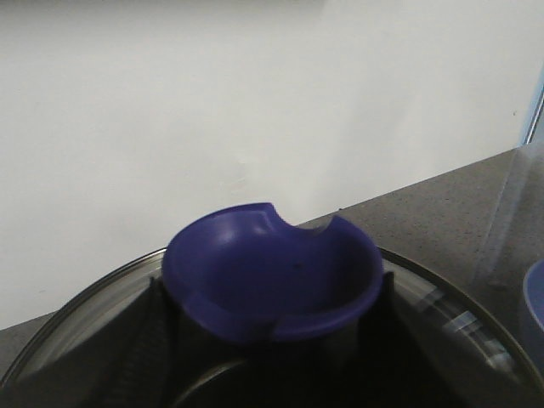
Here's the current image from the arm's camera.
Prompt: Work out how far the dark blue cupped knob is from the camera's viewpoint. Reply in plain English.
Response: From where the picture was taken, the dark blue cupped knob is about 117 millimetres away.

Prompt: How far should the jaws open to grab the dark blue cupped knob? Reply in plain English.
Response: Measured across, the dark blue cupped knob comes to 52 millimetres.

